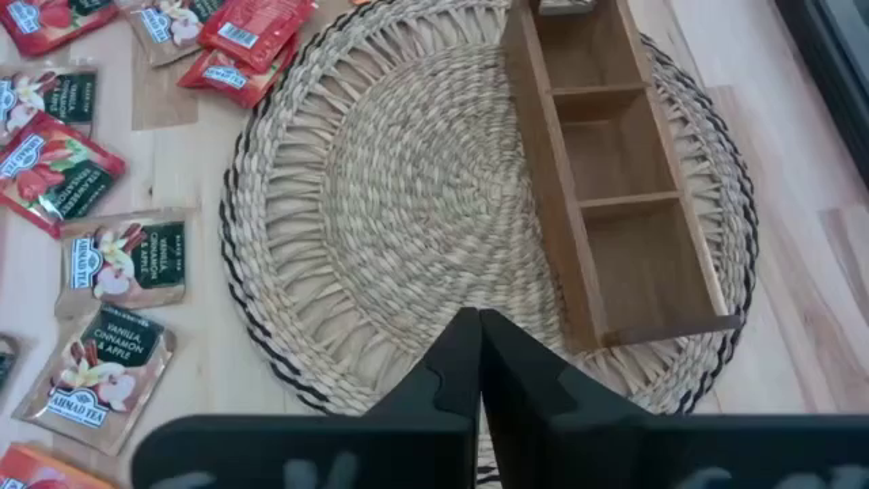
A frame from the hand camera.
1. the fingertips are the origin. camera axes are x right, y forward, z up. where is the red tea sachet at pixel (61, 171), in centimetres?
(-26.3, 18.4, 7.0)
